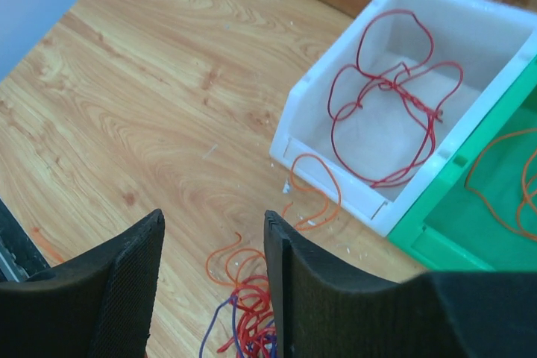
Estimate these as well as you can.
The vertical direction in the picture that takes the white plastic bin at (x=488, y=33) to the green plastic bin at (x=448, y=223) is down.
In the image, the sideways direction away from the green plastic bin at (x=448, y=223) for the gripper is left.
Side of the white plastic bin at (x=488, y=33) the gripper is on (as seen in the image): left
